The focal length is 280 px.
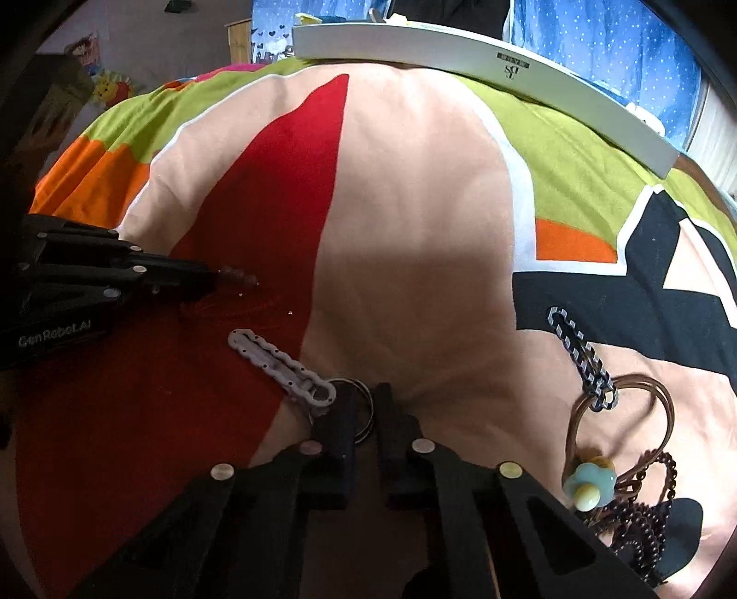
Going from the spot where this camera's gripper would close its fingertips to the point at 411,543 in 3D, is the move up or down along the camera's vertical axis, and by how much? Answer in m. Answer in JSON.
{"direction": "down", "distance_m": 0.038}

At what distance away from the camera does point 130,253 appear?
0.349 ft

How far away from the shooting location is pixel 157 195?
142 millimetres

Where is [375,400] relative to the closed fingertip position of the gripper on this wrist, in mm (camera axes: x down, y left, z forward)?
(-7, -3, -27)

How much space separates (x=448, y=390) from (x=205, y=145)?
0.214 meters

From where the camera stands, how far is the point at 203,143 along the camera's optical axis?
5.81 inches

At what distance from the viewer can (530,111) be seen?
13.0cm

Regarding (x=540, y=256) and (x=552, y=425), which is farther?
(x=540, y=256)

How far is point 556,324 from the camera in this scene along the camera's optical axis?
0.113 m

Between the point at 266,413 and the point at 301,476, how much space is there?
3.4 centimetres

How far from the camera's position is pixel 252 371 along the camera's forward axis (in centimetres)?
11.0

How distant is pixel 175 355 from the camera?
0.104 metres

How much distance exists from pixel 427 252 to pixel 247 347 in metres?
0.093

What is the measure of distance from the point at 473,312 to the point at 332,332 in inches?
2.50

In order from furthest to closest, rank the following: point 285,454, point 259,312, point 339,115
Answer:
point 339,115, point 259,312, point 285,454

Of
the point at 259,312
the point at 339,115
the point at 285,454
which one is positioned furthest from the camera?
the point at 339,115

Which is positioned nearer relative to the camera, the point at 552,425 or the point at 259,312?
the point at 552,425

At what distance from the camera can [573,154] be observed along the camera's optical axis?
0.116 m

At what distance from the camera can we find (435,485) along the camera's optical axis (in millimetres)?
62

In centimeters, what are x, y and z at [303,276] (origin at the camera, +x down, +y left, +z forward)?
(-2.1, 2.9, 13.4)

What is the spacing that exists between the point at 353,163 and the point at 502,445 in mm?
160

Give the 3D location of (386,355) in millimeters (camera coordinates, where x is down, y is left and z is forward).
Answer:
(15, -9, 118)

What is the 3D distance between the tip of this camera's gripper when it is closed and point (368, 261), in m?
0.065

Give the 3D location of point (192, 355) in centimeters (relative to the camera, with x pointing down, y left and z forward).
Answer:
(1.5, 7.4, 10.6)

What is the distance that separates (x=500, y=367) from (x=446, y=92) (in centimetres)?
17.9

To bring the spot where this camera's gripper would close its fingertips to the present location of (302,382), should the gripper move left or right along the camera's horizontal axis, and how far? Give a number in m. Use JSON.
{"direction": "left", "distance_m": 0.025}
